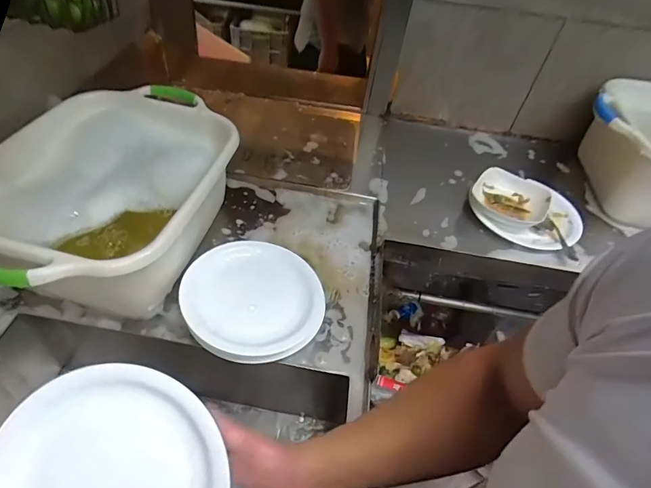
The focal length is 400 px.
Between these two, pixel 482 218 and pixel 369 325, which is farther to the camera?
pixel 482 218

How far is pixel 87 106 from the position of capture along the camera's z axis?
680 mm

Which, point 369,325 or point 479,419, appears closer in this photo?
point 479,419

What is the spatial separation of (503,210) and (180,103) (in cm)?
71.9

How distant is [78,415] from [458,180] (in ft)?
2.987

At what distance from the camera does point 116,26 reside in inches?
34.04

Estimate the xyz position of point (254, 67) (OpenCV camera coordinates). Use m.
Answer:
(-0.238, -0.585, 1.314)

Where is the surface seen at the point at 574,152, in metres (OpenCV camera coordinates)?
(0.698, -0.258, 1.177)

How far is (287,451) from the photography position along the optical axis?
39.6 centimetres

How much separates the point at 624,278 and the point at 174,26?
4.342ft

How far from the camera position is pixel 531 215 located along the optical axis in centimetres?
92.1

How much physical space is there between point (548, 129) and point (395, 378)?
87.5 cm

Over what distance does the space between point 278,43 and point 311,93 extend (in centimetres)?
129.4

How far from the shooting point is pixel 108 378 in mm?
379

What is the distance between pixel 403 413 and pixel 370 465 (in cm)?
6.0

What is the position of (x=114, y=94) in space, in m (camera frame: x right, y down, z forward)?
(-0.387, -0.273, 0.708)

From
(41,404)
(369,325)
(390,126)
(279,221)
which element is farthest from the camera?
(390,126)

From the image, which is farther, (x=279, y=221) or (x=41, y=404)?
(x=279, y=221)

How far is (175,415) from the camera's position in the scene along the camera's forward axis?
391mm

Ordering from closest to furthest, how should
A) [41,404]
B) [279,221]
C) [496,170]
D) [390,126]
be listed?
1. [41,404]
2. [279,221]
3. [496,170]
4. [390,126]

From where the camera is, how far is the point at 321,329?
0.661 meters

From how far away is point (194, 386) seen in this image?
734mm

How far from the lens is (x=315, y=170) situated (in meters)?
0.966
